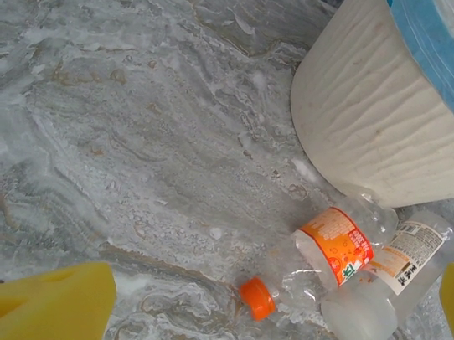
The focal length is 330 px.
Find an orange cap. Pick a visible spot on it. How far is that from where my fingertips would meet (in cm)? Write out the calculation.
Where the fingertips would meet: pixel (276, 281), depth: about 9.3 cm
Orange cap: pixel (258, 298), depth: about 25.3 cm
Forward = object depth - fingertip depth = 25.3 - 9.3 = 16.0 cm
Right of the fingertips: about -1.2 cm
Down from the fingertips: about 7.4 cm
Total distance = sqrt(forward^2 + right^2 + down^2) = sqrt(16.0^2 + (-1.2)^2 + 7.4^2) = 17.7 cm
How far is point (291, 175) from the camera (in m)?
0.34
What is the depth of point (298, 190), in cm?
33.5
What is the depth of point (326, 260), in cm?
26.9
